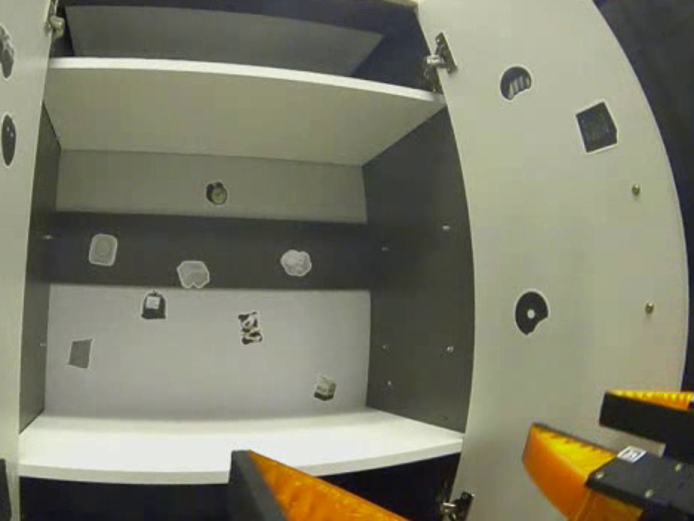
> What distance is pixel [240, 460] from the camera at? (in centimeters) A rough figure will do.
That's 14 cm.
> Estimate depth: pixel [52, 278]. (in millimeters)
Around 526 mm.
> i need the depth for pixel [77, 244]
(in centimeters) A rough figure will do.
It's roughly 55 cm from the lens.
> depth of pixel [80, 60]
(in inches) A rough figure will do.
Close to 16 in.
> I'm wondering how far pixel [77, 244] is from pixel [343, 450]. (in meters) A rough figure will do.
It comes to 0.44 m.
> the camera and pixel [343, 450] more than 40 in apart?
no
